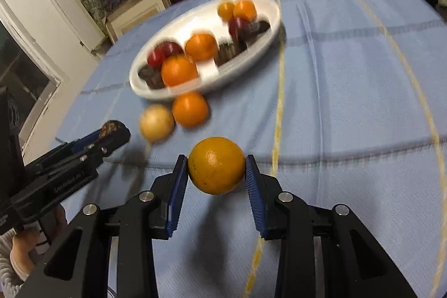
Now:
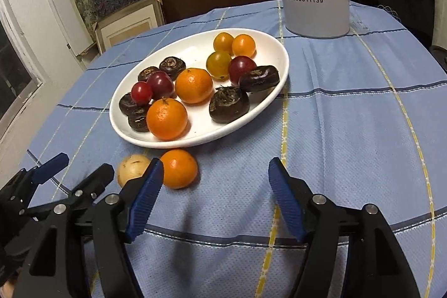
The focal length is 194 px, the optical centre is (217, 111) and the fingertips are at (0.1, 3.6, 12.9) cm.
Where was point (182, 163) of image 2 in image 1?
[194, 103]
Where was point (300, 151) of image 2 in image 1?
[296, 86]
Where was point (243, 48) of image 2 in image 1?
[243, 11]
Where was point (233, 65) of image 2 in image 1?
[231, 24]
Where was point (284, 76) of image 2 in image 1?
[276, 24]
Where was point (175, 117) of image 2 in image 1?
[185, 70]
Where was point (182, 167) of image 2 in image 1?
[195, 106]
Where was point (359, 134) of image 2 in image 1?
[351, 67]
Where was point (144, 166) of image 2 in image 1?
[163, 114]
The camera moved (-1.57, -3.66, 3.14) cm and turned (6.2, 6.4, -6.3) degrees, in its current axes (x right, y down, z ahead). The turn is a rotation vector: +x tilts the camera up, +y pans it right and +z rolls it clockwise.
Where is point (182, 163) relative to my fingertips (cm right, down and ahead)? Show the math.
Match in image 1: (194, 103)
Lens distortion: small
Without the rotation = (194, 103) rotated by (-6.2, -6.4, 6.3) degrees = (172, 120)
Shift in y = 120 - 163 = -43 px
Pixels from centre = 120 - 111 = 9 px
Depth = (focal length * move down - pixels from centre * move ahead) / shift = (194 * (-3.66) - 9 * 3.14) / (-43) = (-710.04 - 28.26) / (-43) = -738.3 / (-43) = 17.2 cm
Right of the camera: about -3.2 cm
Down from the camera: about 4.8 cm
From the fingertips = (right, down, depth) - fingertips = (-3.2, 4.8, 17.2) - (0.1, 3.6, 12.9) = (-3.3, 1.2, 4.3) cm
If I closed now, would that point be between the fingertips? no
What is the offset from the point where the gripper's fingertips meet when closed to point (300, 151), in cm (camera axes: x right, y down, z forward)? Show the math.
Match in image 1: (296, 86)
Lens distortion: too large to triangulate
Estimated depth: about 16.7 cm
Right of the camera: about 7.8 cm
Down from the camera: about 3.8 cm
From the fingertips = (right, down, depth) - fingertips = (7.8, 3.8, 16.7) - (0.1, 3.6, 12.9) = (7.7, 0.2, 3.8) cm
If I closed now, would that point be between the fingertips? no
